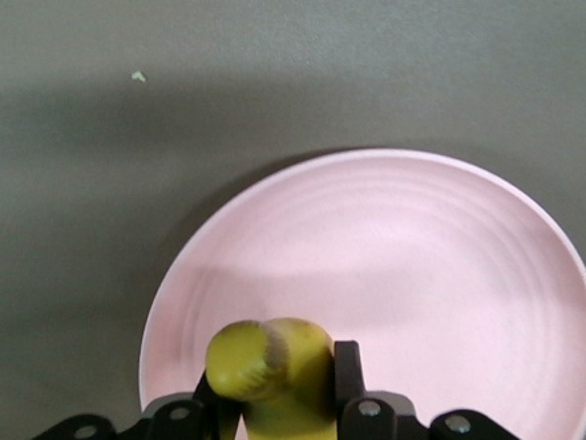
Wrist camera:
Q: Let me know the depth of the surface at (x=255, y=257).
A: ~22.2 centimeters
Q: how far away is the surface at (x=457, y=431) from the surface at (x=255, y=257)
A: ~12.8 centimeters
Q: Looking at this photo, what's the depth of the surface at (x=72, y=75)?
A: ~21.1 centimeters
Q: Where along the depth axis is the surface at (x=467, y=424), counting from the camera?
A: ~10.9 centimeters
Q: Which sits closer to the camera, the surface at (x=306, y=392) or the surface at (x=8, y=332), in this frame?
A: The surface at (x=306, y=392)
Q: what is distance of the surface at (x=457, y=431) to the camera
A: ~10.8 centimeters
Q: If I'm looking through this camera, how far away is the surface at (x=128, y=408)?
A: ~25.1 centimeters
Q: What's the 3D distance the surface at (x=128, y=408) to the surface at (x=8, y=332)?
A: ~6.4 centimeters
